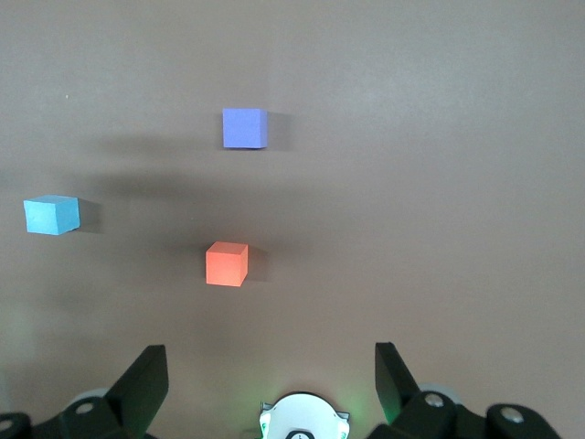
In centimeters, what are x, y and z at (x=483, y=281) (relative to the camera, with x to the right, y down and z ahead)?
(34.0, 10.9, 63.5)

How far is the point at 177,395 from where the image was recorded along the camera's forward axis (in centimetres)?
77.5

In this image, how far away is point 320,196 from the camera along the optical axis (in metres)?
0.631

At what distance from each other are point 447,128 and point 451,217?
151 millimetres

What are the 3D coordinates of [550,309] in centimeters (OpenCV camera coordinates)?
(46.3, 16.0, 63.3)

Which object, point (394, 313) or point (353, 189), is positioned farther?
point (394, 313)

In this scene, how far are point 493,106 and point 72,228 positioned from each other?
0.778 meters

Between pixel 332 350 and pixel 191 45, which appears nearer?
pixel 191 45

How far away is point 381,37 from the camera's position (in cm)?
55.8

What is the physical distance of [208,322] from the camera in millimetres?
721

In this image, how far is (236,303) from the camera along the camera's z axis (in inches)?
27.68

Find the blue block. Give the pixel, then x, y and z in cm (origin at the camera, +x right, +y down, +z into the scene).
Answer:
(51, 215), at (-43.3, -1.0, 62.4)

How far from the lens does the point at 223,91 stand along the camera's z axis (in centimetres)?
60.6

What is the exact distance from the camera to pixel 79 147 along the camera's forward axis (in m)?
0.661

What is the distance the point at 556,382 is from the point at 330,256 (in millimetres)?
494

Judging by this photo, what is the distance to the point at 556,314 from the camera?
634 mm

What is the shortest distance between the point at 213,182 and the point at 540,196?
566 mm
